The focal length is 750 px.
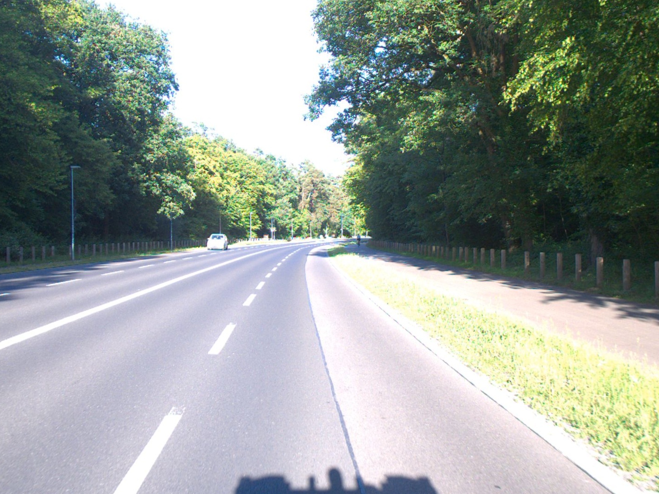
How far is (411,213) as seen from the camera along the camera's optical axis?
2584 inches

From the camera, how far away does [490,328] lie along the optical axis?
11.7 m

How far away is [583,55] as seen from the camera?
57.9ft

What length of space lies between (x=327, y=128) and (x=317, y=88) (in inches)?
91.6

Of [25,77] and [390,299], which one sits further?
[25,77]

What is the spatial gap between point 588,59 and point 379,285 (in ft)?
27.3

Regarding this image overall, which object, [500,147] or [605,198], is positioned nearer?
[605,198]

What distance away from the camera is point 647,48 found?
1566cm

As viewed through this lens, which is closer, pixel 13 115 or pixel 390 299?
pixel 390 299

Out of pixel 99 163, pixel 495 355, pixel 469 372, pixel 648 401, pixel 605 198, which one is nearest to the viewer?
pixel 648 401

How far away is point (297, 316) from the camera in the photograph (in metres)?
13.8

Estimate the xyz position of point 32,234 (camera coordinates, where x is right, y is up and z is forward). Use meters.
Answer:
(-17.46, 0.67, 43.12)

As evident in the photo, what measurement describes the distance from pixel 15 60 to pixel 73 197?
9.40 meters

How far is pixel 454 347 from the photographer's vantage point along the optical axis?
1046 centimetres

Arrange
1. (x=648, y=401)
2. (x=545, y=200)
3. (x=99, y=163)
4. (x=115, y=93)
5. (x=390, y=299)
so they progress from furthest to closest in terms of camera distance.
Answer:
(x=115, y=93) > (x=99, y=163) > (x=545, y=200) > (x=390, y=299) > (x=648, y=401)

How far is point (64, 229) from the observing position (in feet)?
155

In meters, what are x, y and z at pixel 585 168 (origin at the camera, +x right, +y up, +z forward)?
(7.13, 2.10, 21.07)

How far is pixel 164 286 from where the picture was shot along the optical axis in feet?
70.9

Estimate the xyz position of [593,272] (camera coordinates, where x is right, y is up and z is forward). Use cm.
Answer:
(786, -71, 2260)

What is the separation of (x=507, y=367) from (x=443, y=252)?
34.8 metres

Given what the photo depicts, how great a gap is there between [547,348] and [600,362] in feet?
2.61

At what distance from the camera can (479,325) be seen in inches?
473

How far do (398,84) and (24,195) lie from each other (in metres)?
21.1
